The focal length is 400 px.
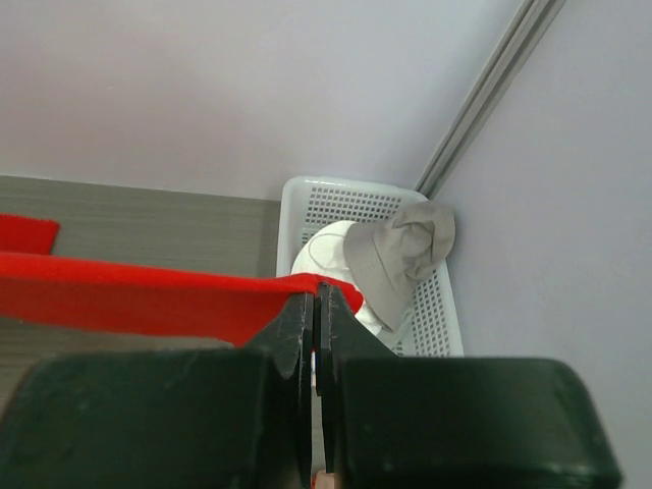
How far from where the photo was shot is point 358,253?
62.0cm

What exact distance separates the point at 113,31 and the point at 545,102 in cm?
53.9

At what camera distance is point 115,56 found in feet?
1.709

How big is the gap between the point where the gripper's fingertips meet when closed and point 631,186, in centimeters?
35.9

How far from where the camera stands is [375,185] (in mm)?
712

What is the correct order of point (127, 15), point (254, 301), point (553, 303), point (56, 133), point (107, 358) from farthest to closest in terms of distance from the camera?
point (56, 133), point (127, 15), point (553, 303), point (254, 301), point (107, 358)

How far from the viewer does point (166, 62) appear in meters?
0.532

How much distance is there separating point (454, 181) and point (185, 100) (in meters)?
0.443

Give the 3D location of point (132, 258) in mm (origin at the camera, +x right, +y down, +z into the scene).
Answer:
(-319, 23, 650)

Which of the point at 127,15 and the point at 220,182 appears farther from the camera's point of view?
the point at 220,182

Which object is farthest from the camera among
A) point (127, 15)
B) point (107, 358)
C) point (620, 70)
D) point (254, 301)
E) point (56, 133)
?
point (56, 133)

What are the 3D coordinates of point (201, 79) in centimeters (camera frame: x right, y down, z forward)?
(-17.7, -23.0, 55.6)

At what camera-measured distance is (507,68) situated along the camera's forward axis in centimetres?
53.1

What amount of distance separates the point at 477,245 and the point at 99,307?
20.93 inches

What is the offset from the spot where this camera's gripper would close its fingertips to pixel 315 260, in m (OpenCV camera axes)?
(-0.017, 0.009, 0.512)

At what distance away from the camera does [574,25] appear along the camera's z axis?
1.451 ft

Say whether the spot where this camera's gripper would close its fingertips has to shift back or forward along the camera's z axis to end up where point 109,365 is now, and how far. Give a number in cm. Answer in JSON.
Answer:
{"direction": "back", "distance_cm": 11.5}

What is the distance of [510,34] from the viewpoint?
506mm

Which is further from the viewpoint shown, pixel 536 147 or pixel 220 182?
pixel 220 182

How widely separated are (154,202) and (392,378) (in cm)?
76.0

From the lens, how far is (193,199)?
739mm

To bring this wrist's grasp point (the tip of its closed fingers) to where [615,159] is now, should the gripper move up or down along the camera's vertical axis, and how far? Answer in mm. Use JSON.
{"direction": "up", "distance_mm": 99}

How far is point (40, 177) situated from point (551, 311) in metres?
0.819

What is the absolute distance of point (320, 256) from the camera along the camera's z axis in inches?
26.17

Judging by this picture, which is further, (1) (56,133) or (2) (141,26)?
(1) (56,133)

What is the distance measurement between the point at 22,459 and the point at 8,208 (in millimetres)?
801

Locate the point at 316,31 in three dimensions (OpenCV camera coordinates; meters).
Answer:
(-0.014, -0.272, 0.506)
